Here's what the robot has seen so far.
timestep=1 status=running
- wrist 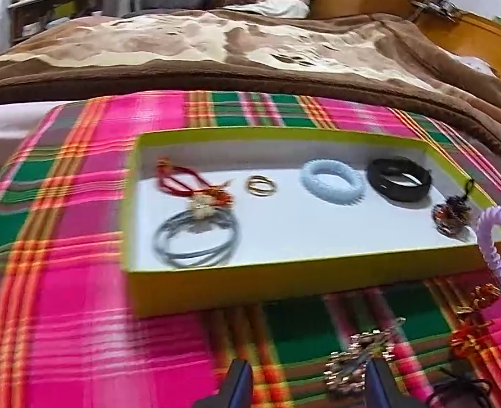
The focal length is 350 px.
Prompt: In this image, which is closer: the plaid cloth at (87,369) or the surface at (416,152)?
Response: The plaid cloth at (87,369).

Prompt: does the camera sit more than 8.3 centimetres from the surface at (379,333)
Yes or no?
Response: Yes.

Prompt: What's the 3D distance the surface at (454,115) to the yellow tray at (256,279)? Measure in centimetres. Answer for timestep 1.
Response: Approx. 66.6 centimetres.

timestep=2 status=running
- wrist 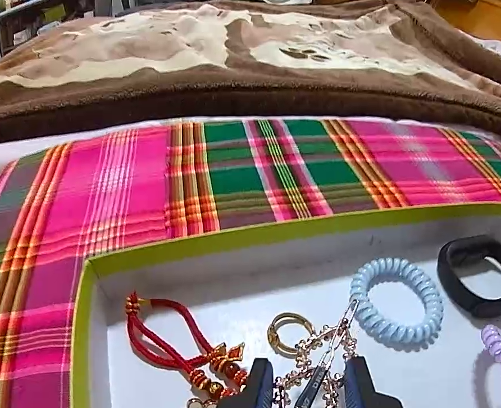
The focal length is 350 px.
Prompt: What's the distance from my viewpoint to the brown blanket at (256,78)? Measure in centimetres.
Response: Approx. 46.3 centimetres.

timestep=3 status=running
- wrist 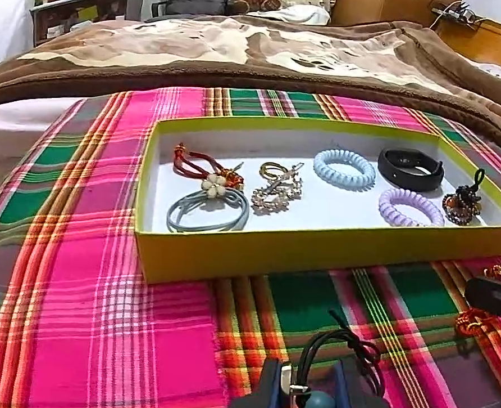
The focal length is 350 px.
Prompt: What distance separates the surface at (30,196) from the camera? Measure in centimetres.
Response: Approx. 23.9 centimetres.

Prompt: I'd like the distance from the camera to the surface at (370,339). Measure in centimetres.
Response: Approx. 15.7 centimetres.

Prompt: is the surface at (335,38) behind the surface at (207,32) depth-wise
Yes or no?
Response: Yes.

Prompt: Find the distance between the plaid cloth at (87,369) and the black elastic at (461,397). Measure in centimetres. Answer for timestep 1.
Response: Approx. 19.4 centimetres.

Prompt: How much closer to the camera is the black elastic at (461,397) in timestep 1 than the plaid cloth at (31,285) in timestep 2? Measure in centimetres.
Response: 4.1 centimetres.

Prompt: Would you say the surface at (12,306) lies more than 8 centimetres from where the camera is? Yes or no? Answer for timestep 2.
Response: Yes.

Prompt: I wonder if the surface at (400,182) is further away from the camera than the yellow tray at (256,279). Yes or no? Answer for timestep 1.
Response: Yes.

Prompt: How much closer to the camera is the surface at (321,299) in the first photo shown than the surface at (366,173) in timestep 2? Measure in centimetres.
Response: 8.5 centimetres.

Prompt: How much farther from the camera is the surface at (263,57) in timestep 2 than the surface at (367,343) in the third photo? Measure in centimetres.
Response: 60.6 centimetres.

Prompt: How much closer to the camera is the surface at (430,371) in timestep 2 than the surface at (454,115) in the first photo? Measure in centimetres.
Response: 48.9 centimetres.

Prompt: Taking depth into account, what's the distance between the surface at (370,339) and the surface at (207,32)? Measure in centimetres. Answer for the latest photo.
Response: Approx. 130.5 centimetres.

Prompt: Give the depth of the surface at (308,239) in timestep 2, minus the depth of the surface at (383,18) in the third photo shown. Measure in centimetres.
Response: -158.1 centimetres.

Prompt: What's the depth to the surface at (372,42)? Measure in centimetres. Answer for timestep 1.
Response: Approx. 148.6 centimetres.

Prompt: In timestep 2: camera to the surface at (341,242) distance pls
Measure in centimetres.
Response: Approx. 18.4 centimetres.

